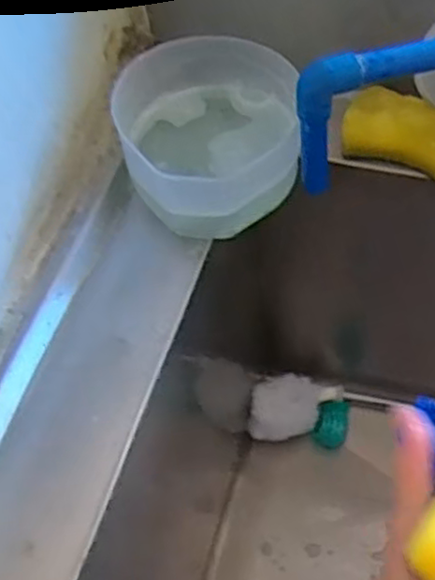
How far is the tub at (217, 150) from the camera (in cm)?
54.0
